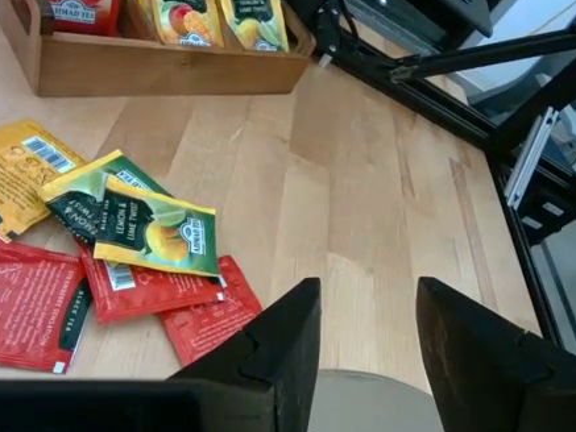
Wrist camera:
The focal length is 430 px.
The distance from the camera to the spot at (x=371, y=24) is 78.4 cm.
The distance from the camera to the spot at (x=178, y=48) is 34.7 cm.
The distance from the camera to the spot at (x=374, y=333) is 33.2 cm.
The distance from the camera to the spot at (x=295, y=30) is 45.0 cm.
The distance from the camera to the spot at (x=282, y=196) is 37.3 cm.
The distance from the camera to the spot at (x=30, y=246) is 25.1 cm.
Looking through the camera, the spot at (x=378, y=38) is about 68.1 cm away.
